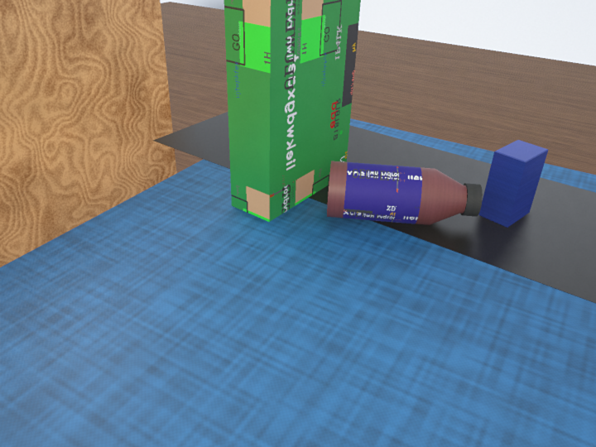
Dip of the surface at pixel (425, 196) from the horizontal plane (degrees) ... 63
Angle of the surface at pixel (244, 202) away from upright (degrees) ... 0
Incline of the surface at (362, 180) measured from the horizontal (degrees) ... 41
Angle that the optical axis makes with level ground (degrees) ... 31
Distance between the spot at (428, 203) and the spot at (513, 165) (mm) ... 85
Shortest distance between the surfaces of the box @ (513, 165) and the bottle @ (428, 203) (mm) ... 10
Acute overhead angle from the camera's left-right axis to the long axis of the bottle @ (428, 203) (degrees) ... 6
